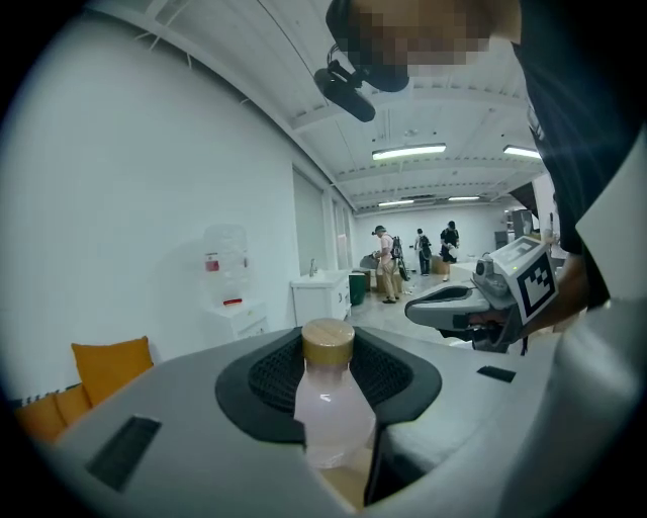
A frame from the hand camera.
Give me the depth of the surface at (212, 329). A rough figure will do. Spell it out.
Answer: Eighty centimetres
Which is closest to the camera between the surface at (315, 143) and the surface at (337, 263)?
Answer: The surface at (315, 143)
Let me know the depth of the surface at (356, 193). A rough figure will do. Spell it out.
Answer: Four hundred eighty-one centimetres
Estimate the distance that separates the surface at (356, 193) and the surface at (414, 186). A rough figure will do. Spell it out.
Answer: One hundred ninety-two centimetres
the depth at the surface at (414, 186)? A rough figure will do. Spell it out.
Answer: Four hundred twelve centimetres
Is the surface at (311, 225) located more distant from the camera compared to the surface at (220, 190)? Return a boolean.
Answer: True
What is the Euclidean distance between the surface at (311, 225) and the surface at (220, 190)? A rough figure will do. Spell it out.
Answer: One hundred ninety-eight centimetres
